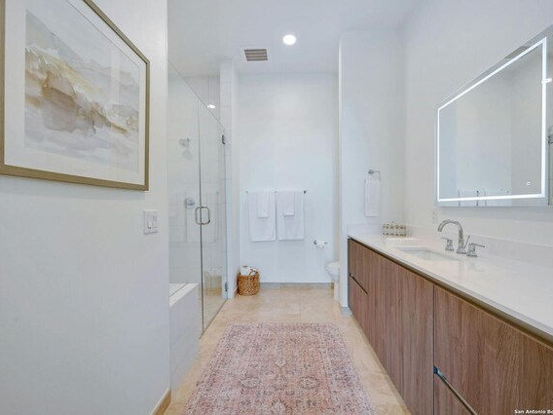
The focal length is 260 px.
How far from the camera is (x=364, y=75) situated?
2485 millimetres

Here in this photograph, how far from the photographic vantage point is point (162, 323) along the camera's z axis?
1.34m

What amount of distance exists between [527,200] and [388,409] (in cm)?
122

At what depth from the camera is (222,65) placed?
2987 millimetres

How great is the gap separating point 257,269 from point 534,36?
3.05m

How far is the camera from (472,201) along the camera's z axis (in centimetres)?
147

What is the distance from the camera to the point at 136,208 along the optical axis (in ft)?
3.77

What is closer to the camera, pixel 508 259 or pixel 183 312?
pixel 508 259

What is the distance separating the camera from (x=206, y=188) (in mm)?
2483

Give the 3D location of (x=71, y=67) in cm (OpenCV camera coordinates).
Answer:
(-62, -42, 81)

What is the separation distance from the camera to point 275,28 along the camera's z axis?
2.45 metres

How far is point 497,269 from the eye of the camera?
107 cm

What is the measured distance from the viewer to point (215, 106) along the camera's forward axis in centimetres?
324

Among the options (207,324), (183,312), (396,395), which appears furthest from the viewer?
(207,324)

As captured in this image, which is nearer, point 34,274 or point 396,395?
point 34,274

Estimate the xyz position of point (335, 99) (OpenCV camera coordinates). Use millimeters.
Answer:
(762, -1379, 3273)

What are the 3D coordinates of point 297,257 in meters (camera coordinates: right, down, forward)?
(0.28, 0.65, 3.31)

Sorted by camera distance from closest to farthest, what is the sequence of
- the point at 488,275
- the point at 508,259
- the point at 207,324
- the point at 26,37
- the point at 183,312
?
the point at 26,37
the point at 488,275
the point at 508,259
the point at 183,312
the point at 207,324

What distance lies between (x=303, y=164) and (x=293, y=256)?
3.93ft

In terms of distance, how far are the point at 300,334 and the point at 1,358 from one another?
5.97 ft

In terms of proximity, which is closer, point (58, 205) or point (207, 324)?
point (58, 205)

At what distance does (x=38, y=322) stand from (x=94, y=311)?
19cm

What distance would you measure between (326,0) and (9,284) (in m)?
2.61
